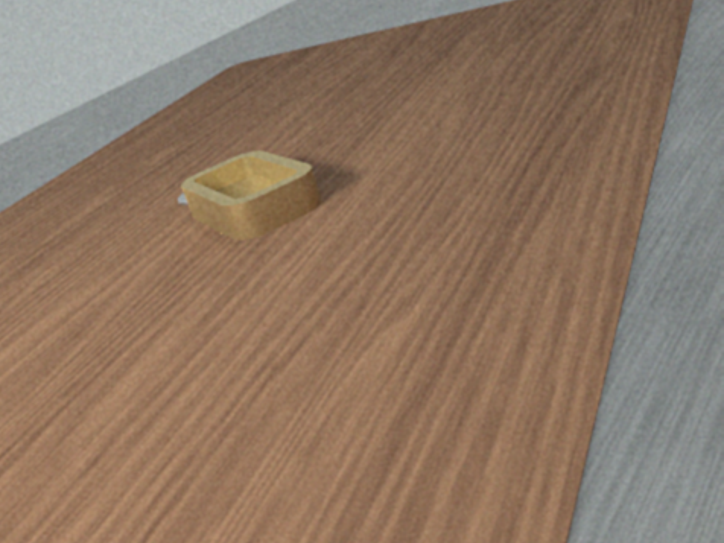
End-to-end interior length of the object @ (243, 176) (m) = 0.06 m
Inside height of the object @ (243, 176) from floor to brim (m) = 0.01 m
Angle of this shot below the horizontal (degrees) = 24 deg
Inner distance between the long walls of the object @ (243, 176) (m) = 0.03 m
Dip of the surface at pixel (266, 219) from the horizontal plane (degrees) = 90 deg
